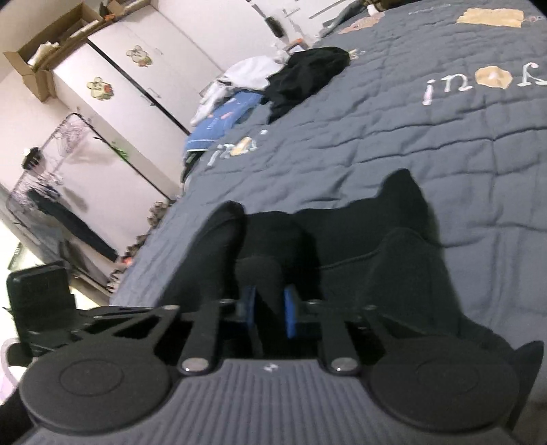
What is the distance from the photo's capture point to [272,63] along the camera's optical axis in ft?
3.146

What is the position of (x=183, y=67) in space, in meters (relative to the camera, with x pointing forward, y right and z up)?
(1.827, -0.786, 1.450)

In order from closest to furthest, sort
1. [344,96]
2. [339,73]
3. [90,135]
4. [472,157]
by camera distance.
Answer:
[472,157] < [344,96] < [339,73] < [90,135]

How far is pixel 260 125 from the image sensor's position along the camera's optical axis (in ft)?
1.983

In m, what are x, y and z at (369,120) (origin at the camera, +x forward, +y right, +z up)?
(0.305, 0.133, 0.150)

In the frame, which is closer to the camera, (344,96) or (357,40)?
(344,96)

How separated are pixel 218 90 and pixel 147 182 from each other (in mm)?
1417

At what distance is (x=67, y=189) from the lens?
1.654m

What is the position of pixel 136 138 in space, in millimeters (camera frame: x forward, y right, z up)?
(1679, -1050, 713)

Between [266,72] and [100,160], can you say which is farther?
[100,160]

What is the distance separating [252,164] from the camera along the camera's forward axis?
473mm

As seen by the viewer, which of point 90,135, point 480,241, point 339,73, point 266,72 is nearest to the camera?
point 480,241

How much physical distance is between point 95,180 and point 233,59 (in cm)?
163.9

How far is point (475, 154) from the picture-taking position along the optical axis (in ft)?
0.547

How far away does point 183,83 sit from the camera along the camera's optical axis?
1844 mm

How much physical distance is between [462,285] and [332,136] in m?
0.275

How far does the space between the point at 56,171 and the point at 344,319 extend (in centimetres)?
246.2

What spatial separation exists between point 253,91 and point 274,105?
0.483 meters

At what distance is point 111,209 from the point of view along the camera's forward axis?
1940 mm

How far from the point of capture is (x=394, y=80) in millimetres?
327

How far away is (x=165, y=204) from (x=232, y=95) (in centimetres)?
141.4

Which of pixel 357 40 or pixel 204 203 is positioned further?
pixel 357 40

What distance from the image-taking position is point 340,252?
16.8cm
